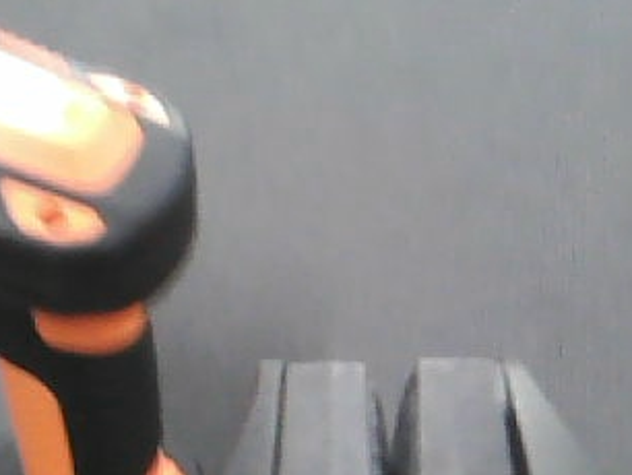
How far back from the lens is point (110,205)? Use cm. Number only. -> 25.1
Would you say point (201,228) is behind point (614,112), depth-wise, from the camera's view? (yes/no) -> no
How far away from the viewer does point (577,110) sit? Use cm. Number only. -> 56.5
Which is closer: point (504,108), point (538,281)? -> point (538,281)
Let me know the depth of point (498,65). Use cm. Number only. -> 60.3
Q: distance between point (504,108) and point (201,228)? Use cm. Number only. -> 19.0
